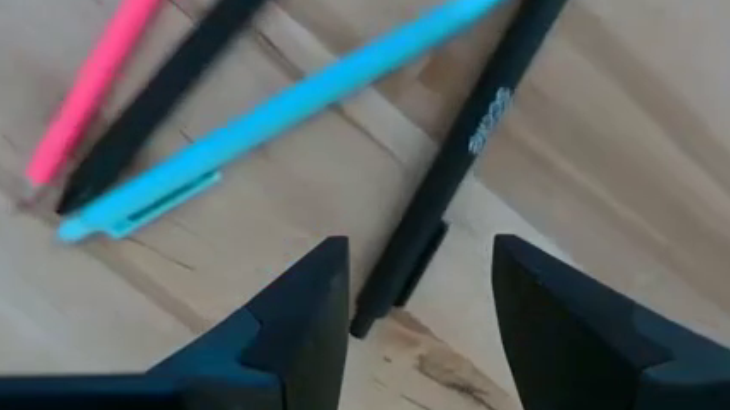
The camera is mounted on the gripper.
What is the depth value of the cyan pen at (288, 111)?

It's roughly 15.7 cm from the lens.

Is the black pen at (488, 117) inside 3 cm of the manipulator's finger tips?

No.

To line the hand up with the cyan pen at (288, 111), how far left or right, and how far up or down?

Translate 3.5 cm to the left and 1.5 cm up.

